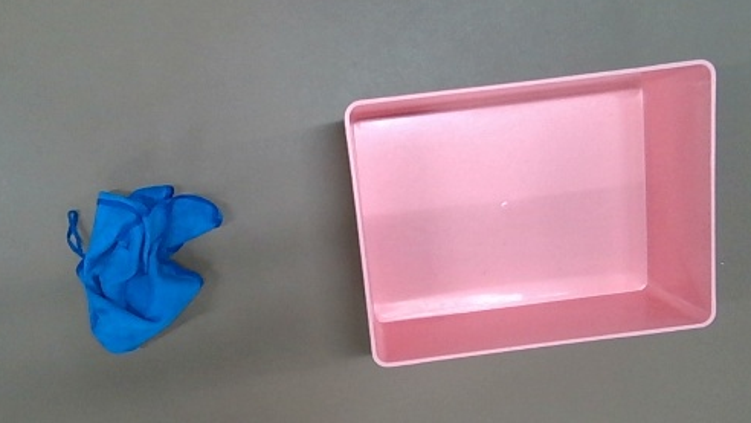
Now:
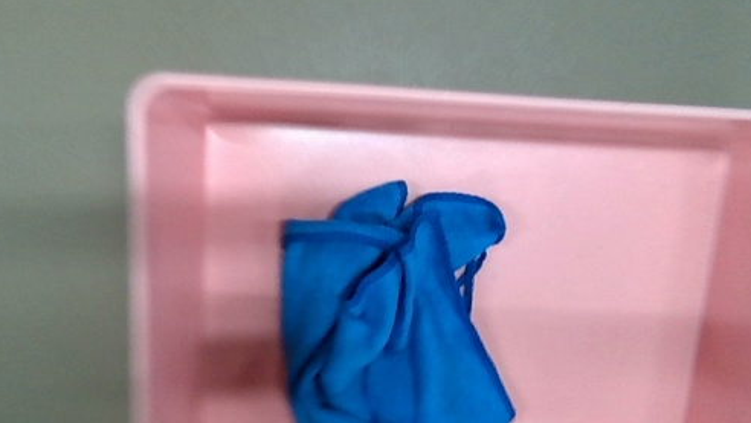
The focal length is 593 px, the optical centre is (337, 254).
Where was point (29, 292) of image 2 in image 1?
[265, 234]
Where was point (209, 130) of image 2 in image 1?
[354, 126]
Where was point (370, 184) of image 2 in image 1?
[445, 140]
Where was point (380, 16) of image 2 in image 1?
[436, 49]
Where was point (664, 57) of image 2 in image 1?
[596, 42]
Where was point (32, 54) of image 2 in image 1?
[254, 102]
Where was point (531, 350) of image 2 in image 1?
[551, 220]
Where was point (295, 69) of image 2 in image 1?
[395, 85]
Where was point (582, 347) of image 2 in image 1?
[580, 213]
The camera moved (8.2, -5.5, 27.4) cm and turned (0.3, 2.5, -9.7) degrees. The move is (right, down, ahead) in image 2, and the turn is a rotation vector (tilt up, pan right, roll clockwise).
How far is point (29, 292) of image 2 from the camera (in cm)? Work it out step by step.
In image 1: (265, 234)
Lens distortion: small
Without the rotation = (265, 234) rotated by (-0.3, -2.5, 9.7) degrees = (243, 223)
Parallax in x = 243 − 29 = 214 px
Pixels from centre = 243 − 337 = -94 px
Depth = (focal length × move right − pixels from centre × move ahead) / parallax = (593 × 8.2 − (-94) × 27.4) / 214 = (4862.6 − (-2575.6)) / 214 = 7438.2 / 214 = 34.8 cm
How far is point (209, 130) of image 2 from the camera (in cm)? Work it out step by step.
In image 1: (354, 126)
Lens distortion: small
Without the rotation = (354, 126) rotated by (-0.3, -2.5, 9.7) degrees = (349, 132)
Parallax in x = 349 − 209 = 140 px
Pixels from centre = 349 − 337 = 12 px
Depth = (focal length × move right − pixels from centre × move ahead) / parallax = (593 × 8.2 − 12 × 27.4) / 140 = (4862.6 − 328.8) / 140 = 4533.8 / 140 = 32.4 cm
